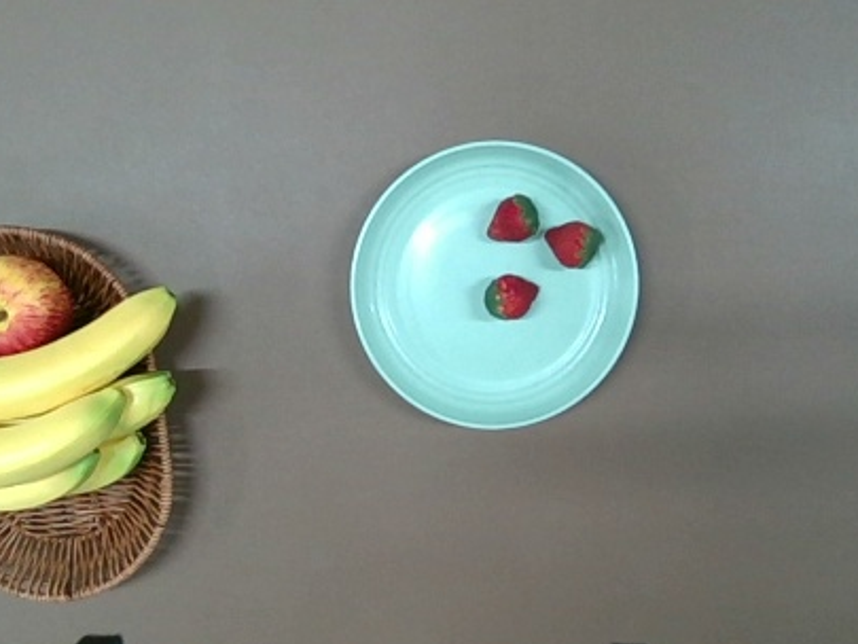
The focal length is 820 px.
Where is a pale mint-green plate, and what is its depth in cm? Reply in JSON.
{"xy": [471, 369], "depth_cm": 60.0}
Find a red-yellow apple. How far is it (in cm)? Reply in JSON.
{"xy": [11, 306], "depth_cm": 54.4}
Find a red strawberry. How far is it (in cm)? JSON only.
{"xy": [509, 295], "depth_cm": 56.4}
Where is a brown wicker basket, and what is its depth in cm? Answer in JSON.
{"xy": [66, 549], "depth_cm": 63.3}
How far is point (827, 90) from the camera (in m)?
0.558
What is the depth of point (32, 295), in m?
0.548
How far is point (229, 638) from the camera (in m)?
0.653
